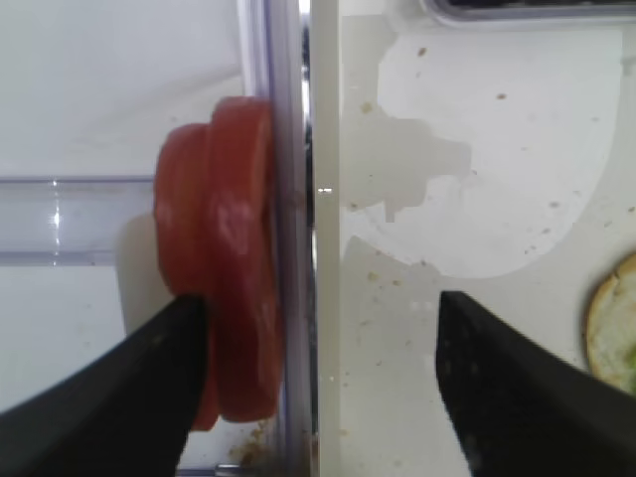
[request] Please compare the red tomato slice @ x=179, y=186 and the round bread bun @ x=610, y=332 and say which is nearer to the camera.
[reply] The red tomato slice.
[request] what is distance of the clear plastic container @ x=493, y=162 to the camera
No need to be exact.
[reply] 17 centimetres.
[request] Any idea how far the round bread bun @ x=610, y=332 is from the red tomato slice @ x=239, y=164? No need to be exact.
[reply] 15 centimetres.
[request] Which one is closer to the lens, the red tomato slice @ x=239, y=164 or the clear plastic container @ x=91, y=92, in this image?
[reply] The red tomato slice.
